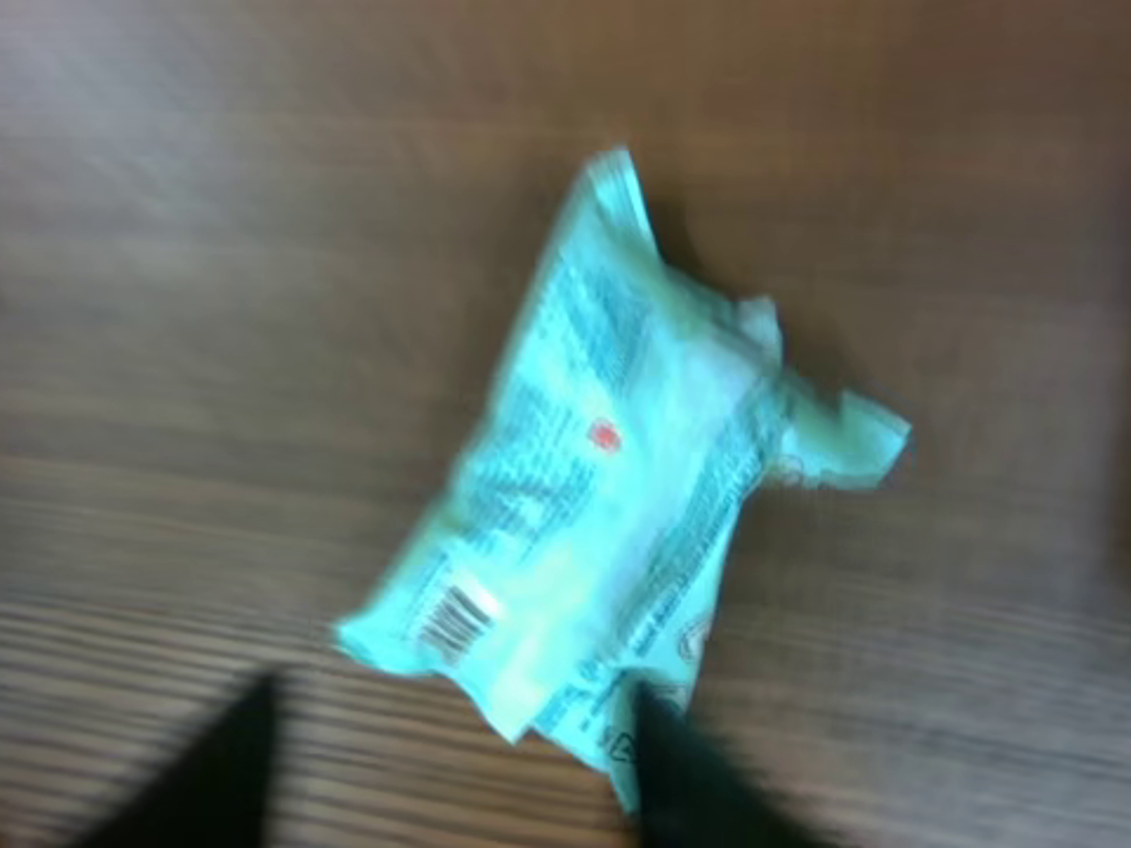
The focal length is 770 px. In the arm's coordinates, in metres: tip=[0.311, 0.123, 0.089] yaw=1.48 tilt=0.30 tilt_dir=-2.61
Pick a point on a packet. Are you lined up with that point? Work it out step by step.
Packet: pixel (545, 597)
Where the gripper would land: (506, 541)
Offset right in the image ~ 0.008 m
Offset up in the image ~ -0.010 m
Image right, in the arm's axes = (cos(yaw), sin(yaw)) = (cos(1.48), sin(1.48)) = (0.091, 0.996)
Image up, in the arm's axes = (-sin(yaw), cos(yaw)) = (-0.996, 0.091)
Move = offset right * image right + offset up * image up = 0.008 * (0.091, 0.996) + (-0.010) * (-0.996, 0.091) = (0.011, 0.007) m
Target = tip + move = (0.311, 0.123) + (0.011, 0.007) = (0.322, 0.130) m
Length of the move = sqrt(0.011**2 + 0.007**2) = 0.013 m
Lined up (within 0.02 m)? 0.013 < 0.02, so yes
